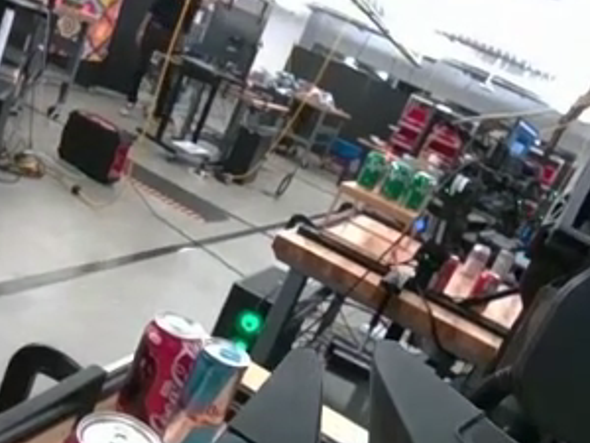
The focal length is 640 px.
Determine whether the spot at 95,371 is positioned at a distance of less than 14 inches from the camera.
No

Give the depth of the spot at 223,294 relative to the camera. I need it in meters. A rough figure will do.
Approx. 3.60 meters

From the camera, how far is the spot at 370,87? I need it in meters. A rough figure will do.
Approx. 5.61 meters

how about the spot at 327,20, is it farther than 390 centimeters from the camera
Yes

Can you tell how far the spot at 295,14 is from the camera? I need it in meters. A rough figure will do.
Approx. 5.59 meters

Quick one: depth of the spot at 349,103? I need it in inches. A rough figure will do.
Approx. 223 inches

